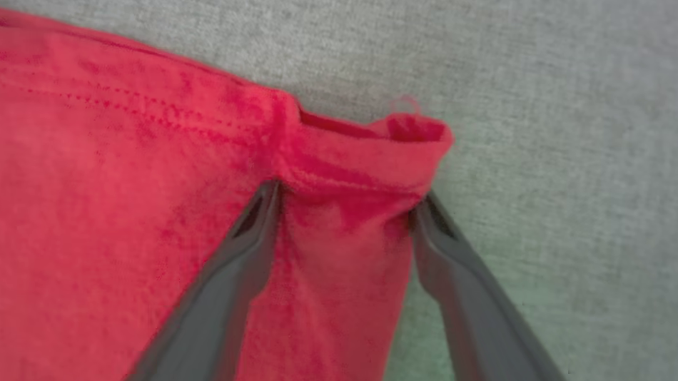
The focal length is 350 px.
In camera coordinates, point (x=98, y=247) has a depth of 101 mm.
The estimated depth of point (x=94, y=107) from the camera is 102 mm.
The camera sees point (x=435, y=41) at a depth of 105 mm.
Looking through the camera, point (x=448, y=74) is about 106 mm away.
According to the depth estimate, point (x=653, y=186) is 104 mm from the camera.
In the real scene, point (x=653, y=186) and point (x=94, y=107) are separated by 172 mm, point to point.
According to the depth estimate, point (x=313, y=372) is 103 mm from the camera.
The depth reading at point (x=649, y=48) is 106 mm.
